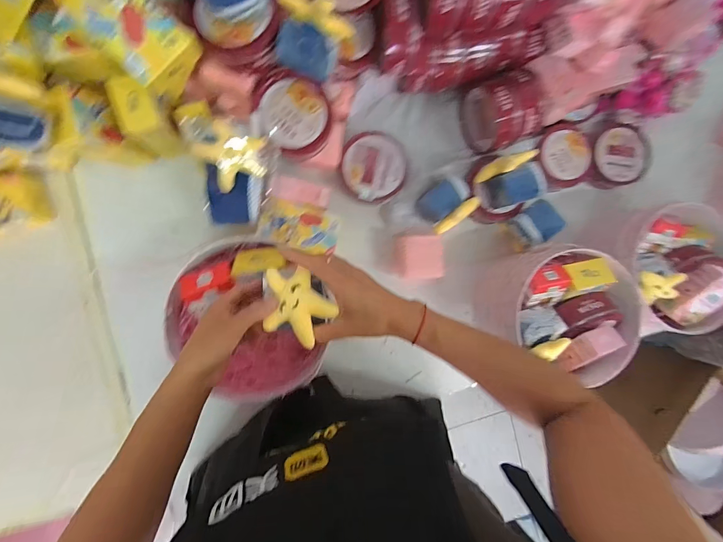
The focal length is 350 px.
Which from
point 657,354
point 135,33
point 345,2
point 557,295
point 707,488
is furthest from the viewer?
point 707,488

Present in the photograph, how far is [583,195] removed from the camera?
2.378 ft

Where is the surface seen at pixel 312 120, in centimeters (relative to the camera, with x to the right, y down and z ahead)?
(-7.3, -22.6, 51.8)

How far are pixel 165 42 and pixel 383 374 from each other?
57.9 cm

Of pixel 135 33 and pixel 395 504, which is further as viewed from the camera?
pixel 395 504

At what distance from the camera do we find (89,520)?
30.7 centimetres

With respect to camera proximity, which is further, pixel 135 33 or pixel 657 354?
pixel 657 354

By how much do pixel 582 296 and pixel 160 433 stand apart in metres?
0.615

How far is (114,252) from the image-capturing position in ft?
1.926

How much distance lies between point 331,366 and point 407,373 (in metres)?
0.144

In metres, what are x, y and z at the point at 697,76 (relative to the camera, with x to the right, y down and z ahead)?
(0.670, -0.388, 0.681)

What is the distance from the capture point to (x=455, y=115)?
2.137 feet

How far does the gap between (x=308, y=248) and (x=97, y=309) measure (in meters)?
0.364

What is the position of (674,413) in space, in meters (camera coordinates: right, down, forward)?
(0.869, 0.396, 0.964)

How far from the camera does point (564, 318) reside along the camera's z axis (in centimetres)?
57.2

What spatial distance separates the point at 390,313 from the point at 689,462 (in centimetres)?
134.1

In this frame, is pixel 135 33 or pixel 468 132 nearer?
pixel 135 33

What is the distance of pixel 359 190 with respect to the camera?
599 millimetres

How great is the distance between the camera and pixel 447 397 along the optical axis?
2.249 feet

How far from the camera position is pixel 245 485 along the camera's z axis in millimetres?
268

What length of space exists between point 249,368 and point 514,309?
1.359ft

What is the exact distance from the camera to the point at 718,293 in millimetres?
572

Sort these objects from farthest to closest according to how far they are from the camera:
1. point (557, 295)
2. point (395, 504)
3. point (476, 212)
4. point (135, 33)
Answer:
point (476, 212)
point (557, 295)
point (395, 504)
point (135, 33)
